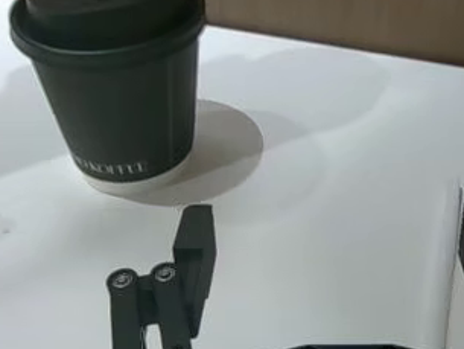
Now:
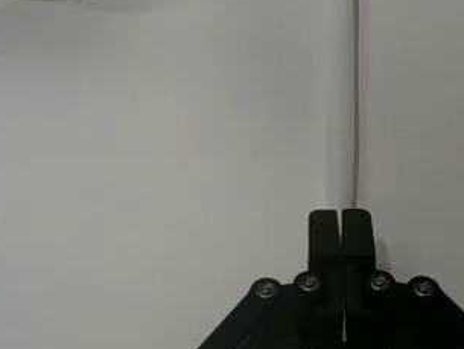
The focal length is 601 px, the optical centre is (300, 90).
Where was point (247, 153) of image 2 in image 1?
out of view
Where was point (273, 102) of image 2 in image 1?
[346, 316]
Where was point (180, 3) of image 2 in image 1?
[268, 218]
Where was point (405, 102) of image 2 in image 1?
[458, 324]
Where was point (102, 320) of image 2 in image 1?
out of view
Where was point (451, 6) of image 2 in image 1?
out of view
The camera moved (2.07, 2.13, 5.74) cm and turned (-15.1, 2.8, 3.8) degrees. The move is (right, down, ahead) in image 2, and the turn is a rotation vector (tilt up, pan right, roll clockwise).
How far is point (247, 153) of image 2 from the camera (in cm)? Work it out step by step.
Same point in image 1: out of view, so can't triangulate
Depth by eye ~ 19.9 cm
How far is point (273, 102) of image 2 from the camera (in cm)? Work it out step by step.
Same point in image 1: (346, 316)
Lens distortion: small
Corrected for the turn = (346, 316) rotated by (15.1, -2.8, -3.8) degrees = (323, 145)
Parallax in x = 323 - 273 = 50 px
Pixels from centre = 323 - 300 = 23 px
Depth = (focal length * move right - pixels from centre * move ahead) / parallax = (601 * 2.07 - 23 * 5.74) / 50 = (1244.07 - 132.02) / 50 = 1112.05 / 50 = 22.2 cm
